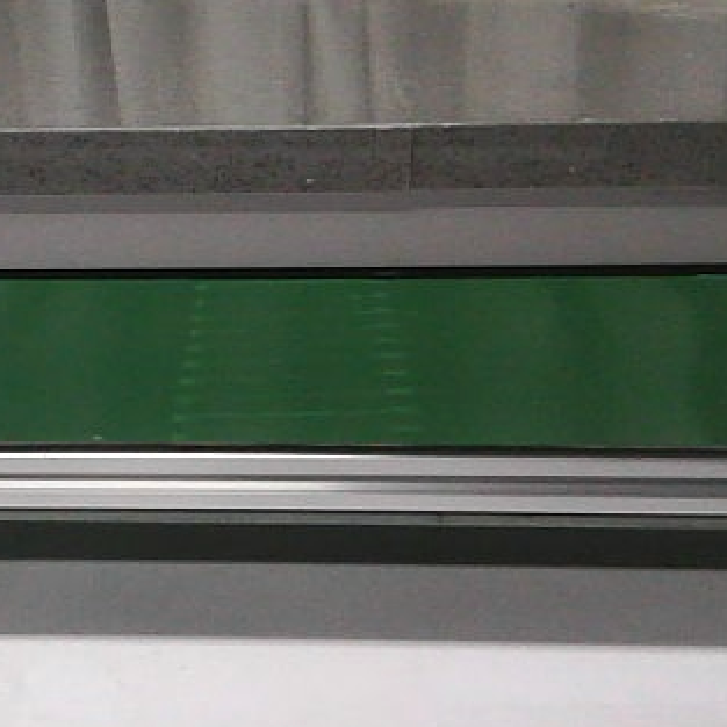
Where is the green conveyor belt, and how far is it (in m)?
(677, 363), 0.404 m
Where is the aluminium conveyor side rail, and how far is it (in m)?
(75, 484), 0.367 m
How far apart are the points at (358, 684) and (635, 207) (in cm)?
42.2
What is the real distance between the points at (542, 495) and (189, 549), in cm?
13.4
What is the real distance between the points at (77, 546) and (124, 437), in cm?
8.4
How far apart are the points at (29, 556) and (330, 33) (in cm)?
93.6
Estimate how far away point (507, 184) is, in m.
0.659
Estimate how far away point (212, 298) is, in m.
0.472
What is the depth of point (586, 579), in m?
0.403
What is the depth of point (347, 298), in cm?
46.6
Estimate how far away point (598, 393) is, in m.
0.383
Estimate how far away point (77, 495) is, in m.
0.367
